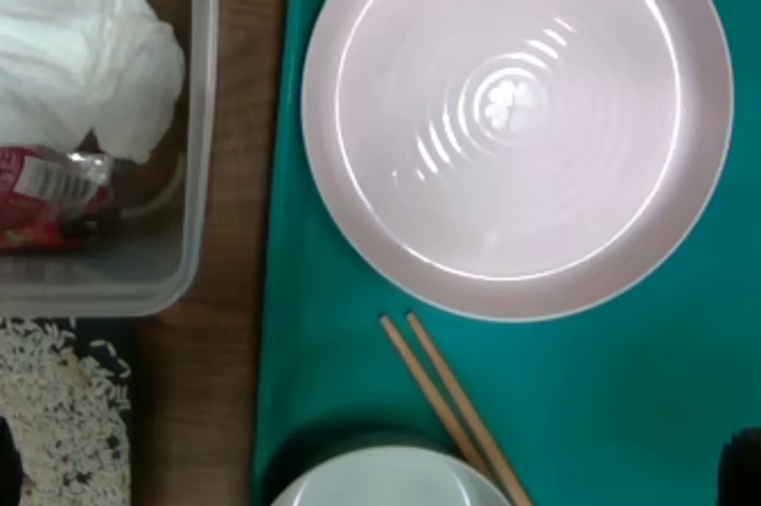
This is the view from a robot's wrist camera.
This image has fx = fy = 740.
On which side, left or right, of the fingers is the thin wooden chopstick located at (394, 330)? right
Does the plate located at (518, 84) lie left or right of the jaws? right
How far forward is the plate located at (518, 84), measured from the fingertips along where the gripper points? 24.6 cm
Robot, how far forward along the gripper's axis is the thin wooden chopstick located at (394, 330) from your fingertips? 20.4 cm
